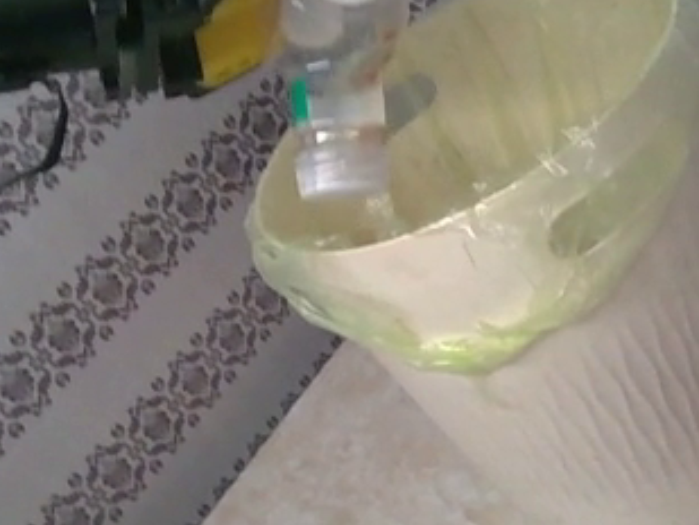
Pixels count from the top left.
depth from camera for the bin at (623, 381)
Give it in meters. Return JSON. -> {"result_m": 0.464}
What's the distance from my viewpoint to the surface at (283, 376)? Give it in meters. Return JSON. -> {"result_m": 0.977}
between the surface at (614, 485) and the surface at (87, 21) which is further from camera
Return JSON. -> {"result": "surface at (614, 485)"}
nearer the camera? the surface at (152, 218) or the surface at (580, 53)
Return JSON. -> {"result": "surface at (580, 53)"}
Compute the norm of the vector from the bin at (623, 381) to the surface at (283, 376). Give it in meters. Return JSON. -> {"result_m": 0.561}
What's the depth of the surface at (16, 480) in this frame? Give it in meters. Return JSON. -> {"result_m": 0.796}
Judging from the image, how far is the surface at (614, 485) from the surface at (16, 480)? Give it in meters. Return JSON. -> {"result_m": 0.540}
